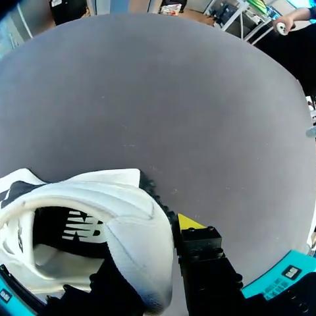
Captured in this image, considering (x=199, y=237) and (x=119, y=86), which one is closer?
(x=199, y=237)

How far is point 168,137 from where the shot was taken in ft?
0.54

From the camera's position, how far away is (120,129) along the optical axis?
0.15 m

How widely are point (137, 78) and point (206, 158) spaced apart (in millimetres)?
140

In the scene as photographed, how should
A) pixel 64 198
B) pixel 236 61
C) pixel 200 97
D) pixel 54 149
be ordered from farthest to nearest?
pixel 236 61
pixel 200 97
pixel 54 149
pixel 64 198

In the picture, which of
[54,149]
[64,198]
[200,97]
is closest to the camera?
[64,198]

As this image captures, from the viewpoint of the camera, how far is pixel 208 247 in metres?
0.07

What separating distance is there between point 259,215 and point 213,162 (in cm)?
14.6

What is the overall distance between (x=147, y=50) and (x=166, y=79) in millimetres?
66

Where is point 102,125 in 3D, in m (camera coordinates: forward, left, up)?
(0.151, 0.065, 0.037)

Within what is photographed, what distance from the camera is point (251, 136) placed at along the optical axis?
0.623 feet

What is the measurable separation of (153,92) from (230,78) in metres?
0.15

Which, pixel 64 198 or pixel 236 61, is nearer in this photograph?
pixel 64 198

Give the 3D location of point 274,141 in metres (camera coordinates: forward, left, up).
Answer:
(0.204, -0.231, 0.034)

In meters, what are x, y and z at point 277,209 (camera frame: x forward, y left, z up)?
(0.197, -0.252, -0.109)

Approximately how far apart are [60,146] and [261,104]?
0.34m

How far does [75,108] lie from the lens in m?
0.15

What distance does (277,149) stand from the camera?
8.02 inches

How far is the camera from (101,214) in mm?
65

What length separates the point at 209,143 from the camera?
17.3 centimetres

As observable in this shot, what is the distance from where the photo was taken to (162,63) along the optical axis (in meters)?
0.17

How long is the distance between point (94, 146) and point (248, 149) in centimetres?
21.8

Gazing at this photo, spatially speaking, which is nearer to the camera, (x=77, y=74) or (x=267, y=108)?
(x=77, y=74)
